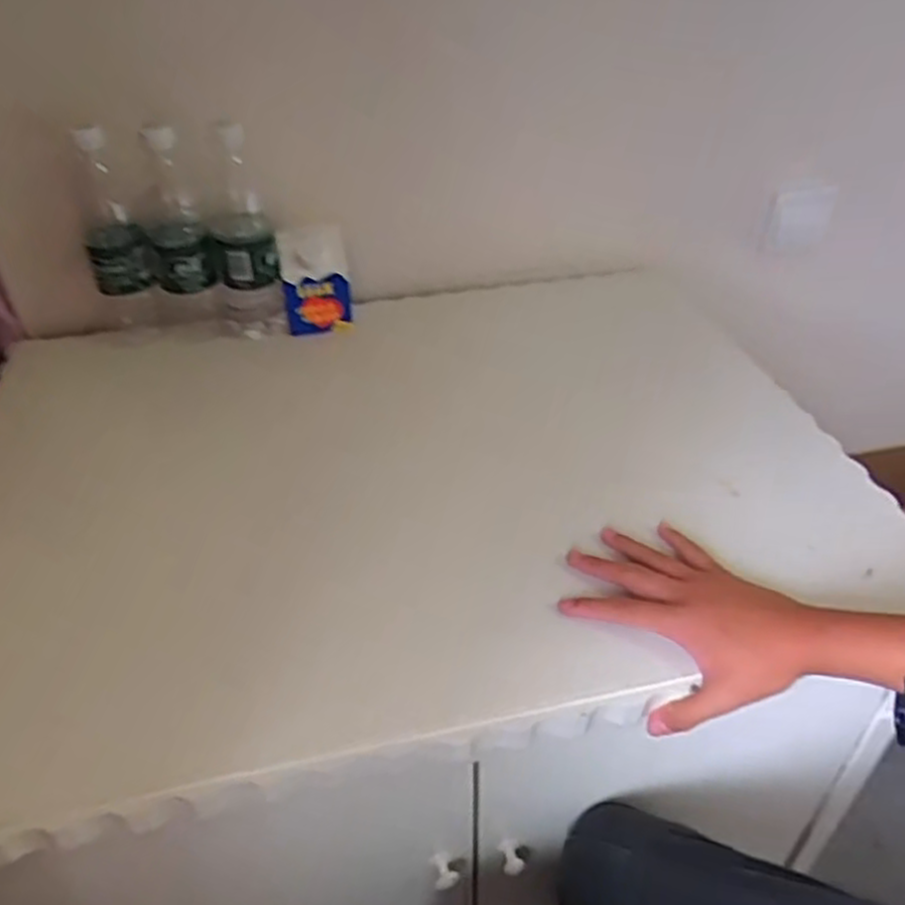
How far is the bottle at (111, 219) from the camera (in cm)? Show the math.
Edge pixels: (84, 126), (136, 329)
Physical span ≈ 21.9 cm
Span in pixels = √((136 − 84)² + (329 − 126)²) = 210 px
Focal length ≈ 780 px
Depth = focal length × physical span / span in pixels = 780 × 21.9 / 210 = 81.3 cm
